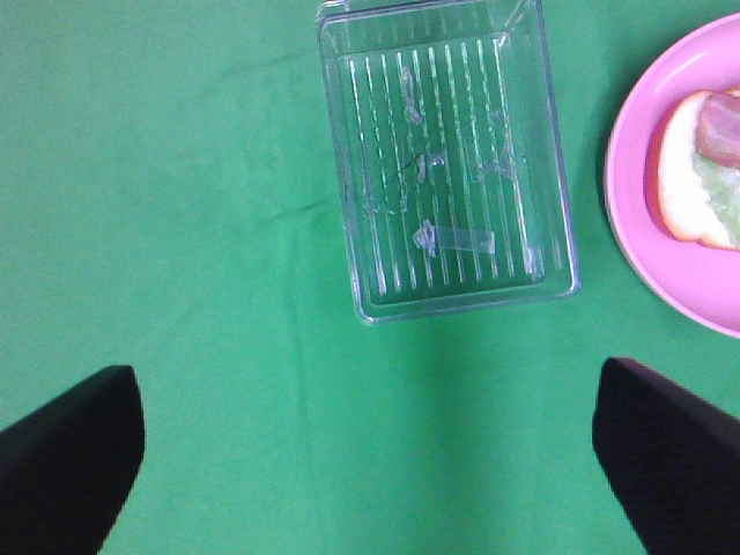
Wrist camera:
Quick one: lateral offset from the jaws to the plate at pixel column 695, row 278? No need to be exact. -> Right 22 centimetres
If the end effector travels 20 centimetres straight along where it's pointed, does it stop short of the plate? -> Yes
